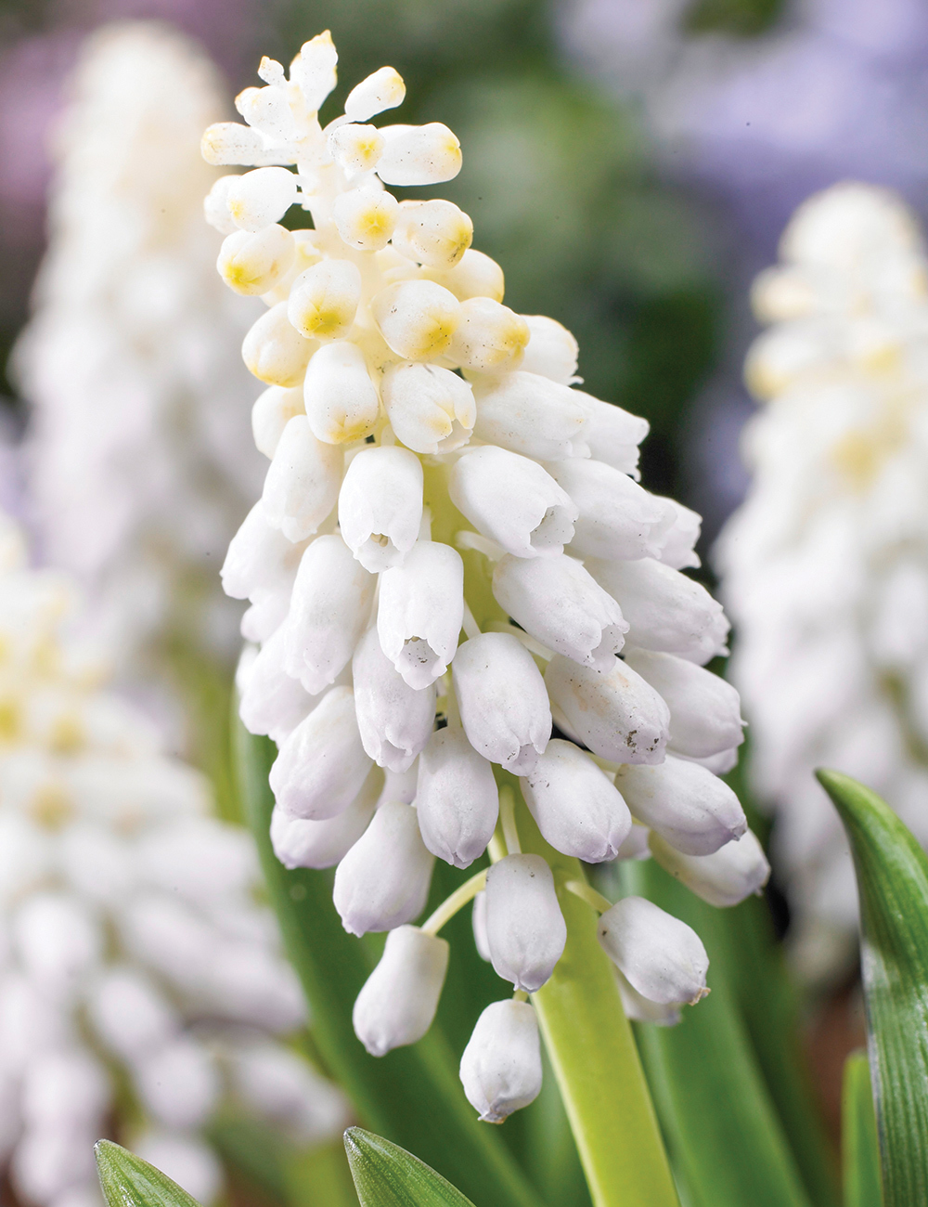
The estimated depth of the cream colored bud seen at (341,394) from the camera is 0.090 m.
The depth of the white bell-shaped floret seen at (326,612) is 0.091 m.
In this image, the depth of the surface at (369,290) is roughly 0.095 m.
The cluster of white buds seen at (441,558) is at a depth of 0.091 m.
